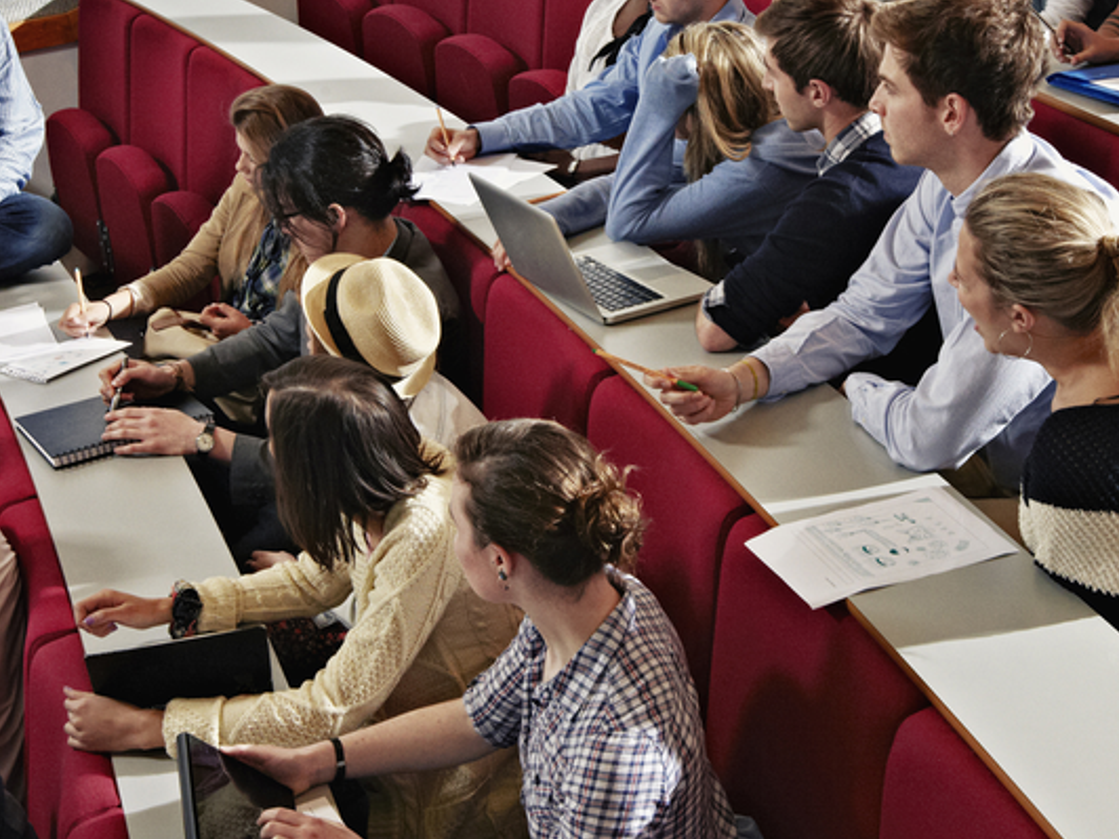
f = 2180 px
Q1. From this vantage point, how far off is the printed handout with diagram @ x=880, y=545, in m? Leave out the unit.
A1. 2.29

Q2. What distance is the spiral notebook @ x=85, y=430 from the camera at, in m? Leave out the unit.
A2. 2.93

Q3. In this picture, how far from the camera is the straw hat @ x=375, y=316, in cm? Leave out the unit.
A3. 288

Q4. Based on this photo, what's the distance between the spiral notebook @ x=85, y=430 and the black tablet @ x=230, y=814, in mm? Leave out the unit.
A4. 918

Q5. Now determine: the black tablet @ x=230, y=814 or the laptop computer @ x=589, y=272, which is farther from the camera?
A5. laptop computer

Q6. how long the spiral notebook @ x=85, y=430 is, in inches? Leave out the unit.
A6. 10

